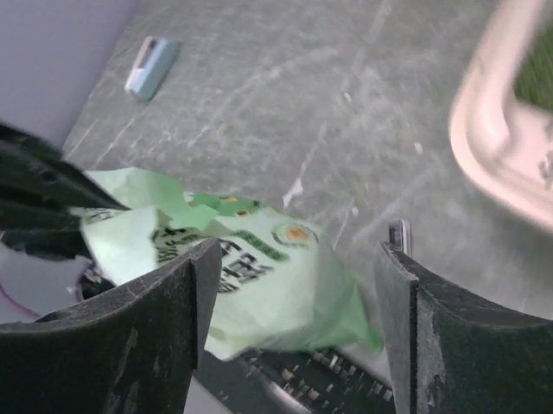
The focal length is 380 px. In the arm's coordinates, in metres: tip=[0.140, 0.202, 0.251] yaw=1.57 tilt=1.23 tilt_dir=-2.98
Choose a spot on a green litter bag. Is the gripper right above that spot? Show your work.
Green litter bag: pixel (288, 308)
Spot straight below the gripper: (412, 297)
Error right in the image ≈ -0.040 m
Error up in the image ≈ -0.017 m
Image right, in the arm's axes = (cos(yaw), sin(yaw)) = (cos(1.57), sin(1.57)) = (0.001, 1.000)
Image up, in the arm's axes = (-sin(yaw), cos(yaw)) = (-1.000, 0.001)
Move = error right × image right + error up × image up = -0.040 × (0.001, 1.000) + (-0.017) × (-1.000, 0.001) = (0.017, -0.040) m
Target = tip + move = (0.140, 0.202) + (0.017, -0.040) = (0.157, 0.162) m
Length of the move = √(0.017² + (-0.040)²) = 0.043 m
Lined up (within 0.02 m)? 0.043 ≥ 0.02, so no
